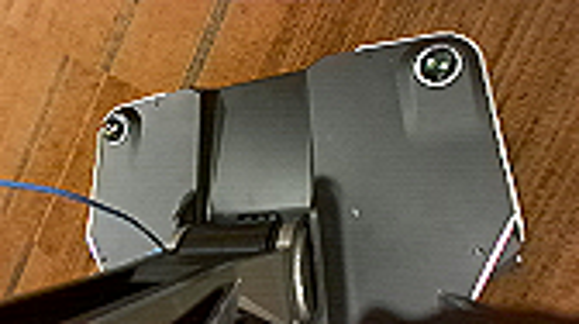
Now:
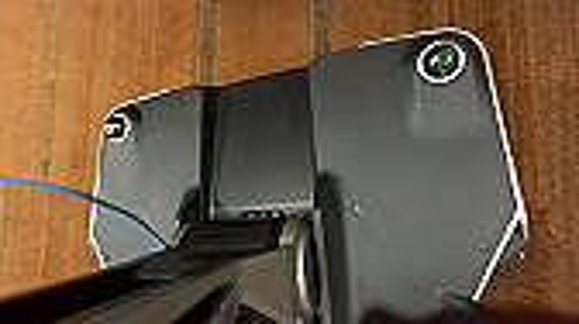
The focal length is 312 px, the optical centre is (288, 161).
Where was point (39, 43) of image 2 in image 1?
out of view
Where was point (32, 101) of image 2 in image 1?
out of view
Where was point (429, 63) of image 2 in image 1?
moved
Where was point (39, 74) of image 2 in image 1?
out of view
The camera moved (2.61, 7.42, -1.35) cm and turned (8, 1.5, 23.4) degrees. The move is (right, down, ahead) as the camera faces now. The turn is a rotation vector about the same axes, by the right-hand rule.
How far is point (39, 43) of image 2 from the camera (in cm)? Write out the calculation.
Same point in image 1: out of view, so can't triangulate
Estimated depth ≈ 109.6 cm
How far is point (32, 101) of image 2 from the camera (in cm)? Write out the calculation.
Same point in image 1: out of view, so can't triangulate
Estimated depth ≈ 108.5 cm
